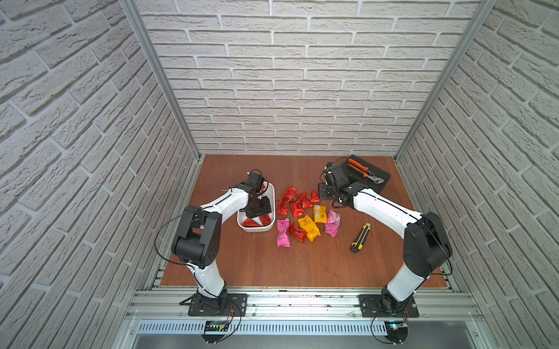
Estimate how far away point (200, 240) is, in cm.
49.4
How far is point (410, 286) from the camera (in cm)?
57.0
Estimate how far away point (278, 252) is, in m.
0.881
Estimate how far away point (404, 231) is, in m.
0.476
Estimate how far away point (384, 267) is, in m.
0.848
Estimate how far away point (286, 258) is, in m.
0.865
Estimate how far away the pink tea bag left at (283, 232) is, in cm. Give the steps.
Physical span: about 11.5 cm
Opposite edges: (283, 218), (283, 246)
Span in the image = 246 - 218 = 28 px
Focal length: about 210 px
Distance = focal length * physical span / span in the image = 210 * 11.5 / 28 = 86.2 cm
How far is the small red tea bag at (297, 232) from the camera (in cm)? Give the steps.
Physical span: about 9.2 cm
Opposite edges: (289, 224), (305, 239)
Span in the image = sqrt((305 - 289)^2 + (239 - 224)^2) = 22 px
Distance = focal length * physical span / span in the image = 210 * 9.2 / 22 = 87.8 cm
